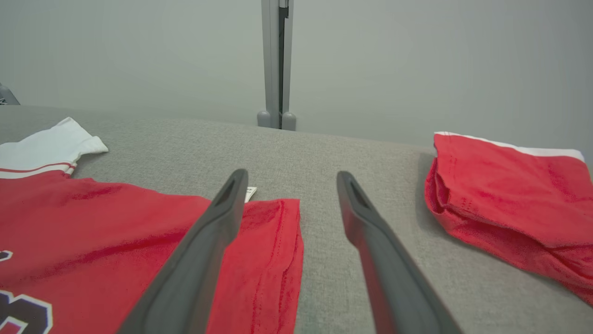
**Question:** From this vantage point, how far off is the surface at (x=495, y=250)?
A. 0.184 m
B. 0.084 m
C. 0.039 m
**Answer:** A.

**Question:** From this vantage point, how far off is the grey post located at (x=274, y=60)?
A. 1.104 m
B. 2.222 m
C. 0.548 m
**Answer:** C.

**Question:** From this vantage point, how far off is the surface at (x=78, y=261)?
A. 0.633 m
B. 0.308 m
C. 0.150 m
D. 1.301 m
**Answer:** C.

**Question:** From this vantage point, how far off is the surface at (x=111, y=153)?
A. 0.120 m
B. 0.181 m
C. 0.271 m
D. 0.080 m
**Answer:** C.

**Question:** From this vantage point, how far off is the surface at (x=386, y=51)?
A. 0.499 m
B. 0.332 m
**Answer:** A.

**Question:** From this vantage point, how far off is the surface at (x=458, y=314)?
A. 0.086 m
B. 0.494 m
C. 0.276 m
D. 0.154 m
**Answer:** D.

